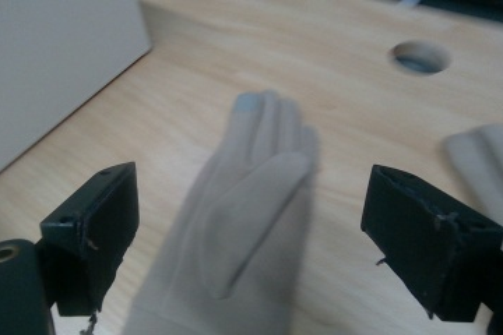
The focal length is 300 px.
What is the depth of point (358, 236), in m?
0.20
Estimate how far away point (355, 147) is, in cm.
23.7
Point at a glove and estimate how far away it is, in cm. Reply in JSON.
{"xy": [217, 288], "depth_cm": 18.6}
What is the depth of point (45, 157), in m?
0.25
